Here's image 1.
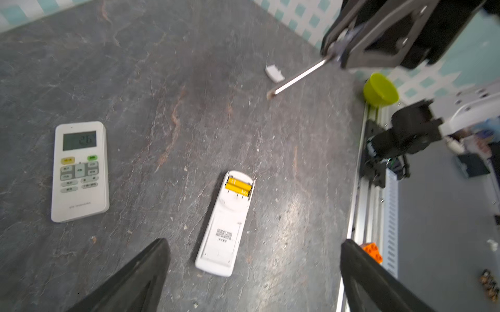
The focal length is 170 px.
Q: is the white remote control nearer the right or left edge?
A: left
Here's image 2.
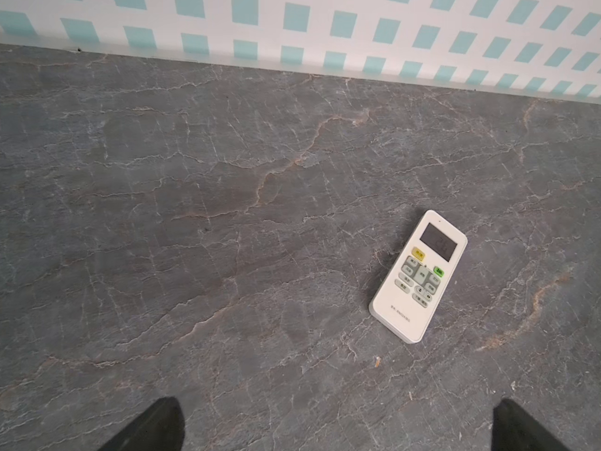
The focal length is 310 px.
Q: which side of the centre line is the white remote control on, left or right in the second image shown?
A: right
